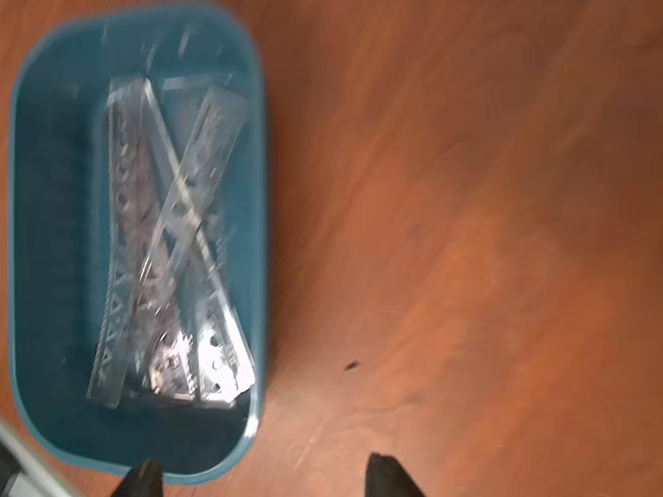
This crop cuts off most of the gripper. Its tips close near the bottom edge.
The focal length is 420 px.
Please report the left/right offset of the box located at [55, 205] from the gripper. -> 15.2 cm left
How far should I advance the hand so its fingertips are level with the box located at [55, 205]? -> 20.5 cm
